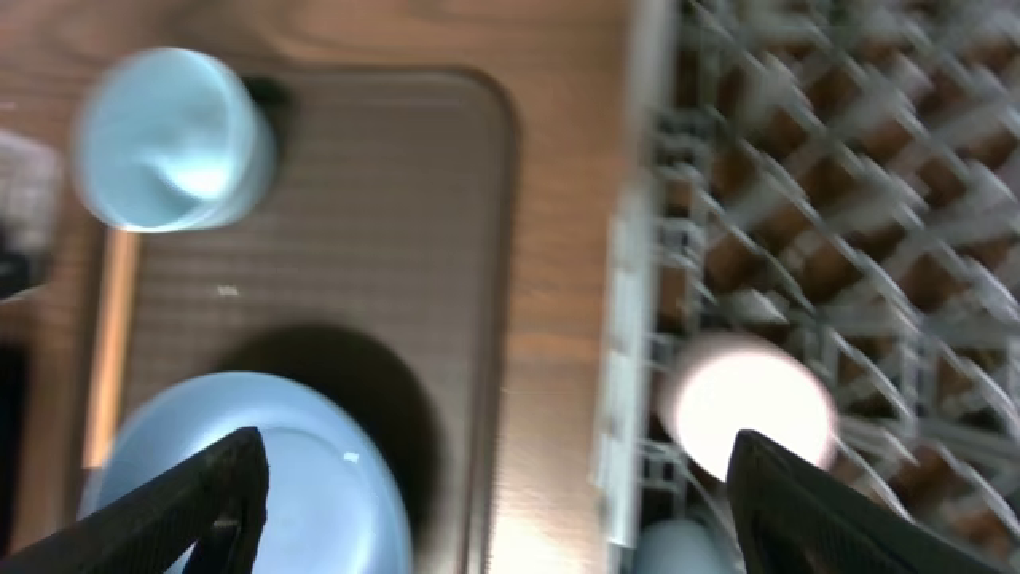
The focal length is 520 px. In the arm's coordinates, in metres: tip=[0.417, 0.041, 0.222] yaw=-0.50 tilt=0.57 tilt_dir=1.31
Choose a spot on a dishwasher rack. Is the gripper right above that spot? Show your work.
Dishwasher rack: pixel (890, 348)
Going straight down, the gripper lands at: (564, 387)
Gap right in the image: about 0.179 m
Gap up in the image: about 0.024 m
Image right, in the arm's axes = (cos(yaw), sin(yaw)) = (cos(-0.50), sin(-0.50)) = (0.878, -0.479)
Image up, in the arm's axes = (-sin(yaw), cos(yaw)) = (0.479, 0.878)
Move = gap right * image right + gap up * image up = 0.179 * (0.878, -0.479) + 0.024 * (0.479, 0.878) = (0.169, -0.065) m
New position = tip + move = (0.417, 0.041) + (0.169, -0.065) = (0.586, -0.024) m
Distance to move = sqrt(0.169^2 + (-0.065)^2) = 0.181 m
Lined up (within 0.02 m)? 0.181 >= 0.02, so no
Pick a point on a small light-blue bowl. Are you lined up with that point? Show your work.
Small light-blue bowl: pixel (338, 528)
Going straight down, the gripper lands at: (564, 387)
Gap right in the image: about -0.145 m
Gap up in the image: about -0.092 m
Image right, in the arm's axes = (cos(yaw), sin(yaw)) = (cos(-0.50), sin(-0.50)) = (0.878, -0.479)
Image up, in the arm's axes = (-sin(yaw), cos(yaw)) = (0.479, 0.878)
Move = gap right * image right + gap up * image up = -0.145 * (0.878, -0.479) + (-0.092) * (0.479, 0.878) = (-0.171, -0.011) m
New position = tip + move = (0.417, 0.041) + (-0.171, -0.011) = (0.246, 0.030) m
Distance to move = sqrt((-0.171)^2 + (-0.011)^2) = 0.171 m
Lined up (within 0.02 m)? 0.171 >= 0.02, so no
